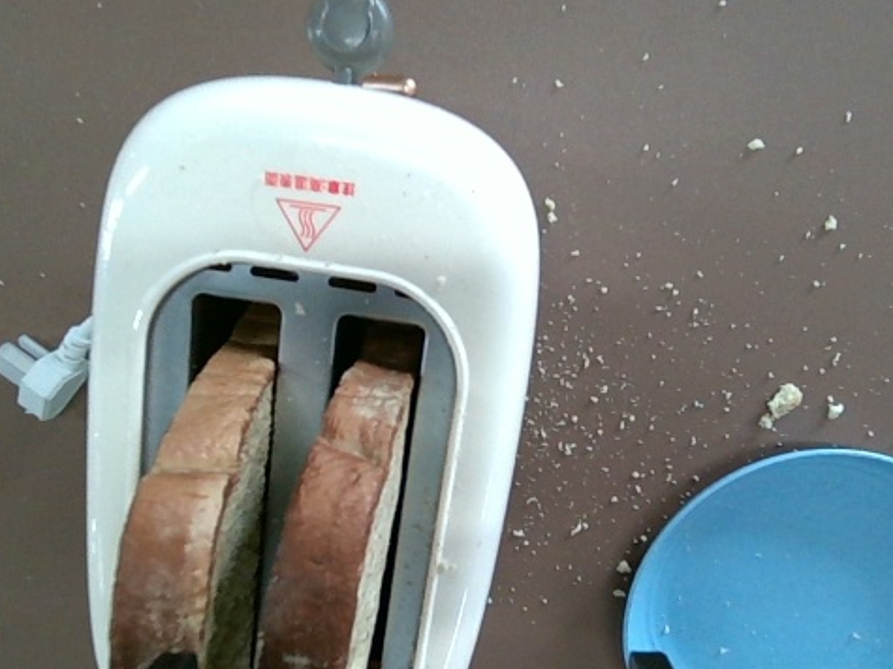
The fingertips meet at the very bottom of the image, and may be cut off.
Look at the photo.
**Still short of the blue plate near (816, 598) after the jaws advance 10 cm straight ahead? (yes/no)**
Yes.

**pointing at the white plastic toaster near (339, 205): required horizontal and vertical move
A rough figure will do.**
Left by 2 cm; up by 11 cm.

**Determine if the slice near (324, 591) is positioned left of the end effector. (yes/no)**
Yes.

**how far do I still have to push forward to be even with the white plastic toaster near (339, 205)
A rough figure will do.**
4 cm.

